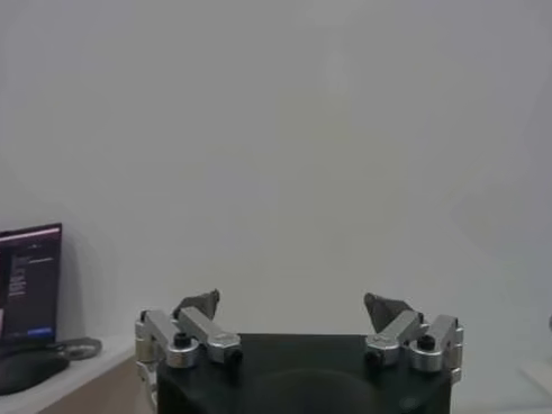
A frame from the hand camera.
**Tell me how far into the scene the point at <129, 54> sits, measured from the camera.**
The depth is 78 centimetres.

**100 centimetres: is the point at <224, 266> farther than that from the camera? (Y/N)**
N

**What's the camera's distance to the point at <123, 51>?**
About 79 centimetres from the camera.

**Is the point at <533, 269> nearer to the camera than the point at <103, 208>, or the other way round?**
That's the point at <533, 269>.

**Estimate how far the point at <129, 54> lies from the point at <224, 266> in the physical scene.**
The distance is about 49 centimetres.

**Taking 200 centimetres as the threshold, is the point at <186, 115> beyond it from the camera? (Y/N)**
N

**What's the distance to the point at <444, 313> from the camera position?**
Roughly 65 centimetres.

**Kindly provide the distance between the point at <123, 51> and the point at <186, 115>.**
Just about 20 centimetres.

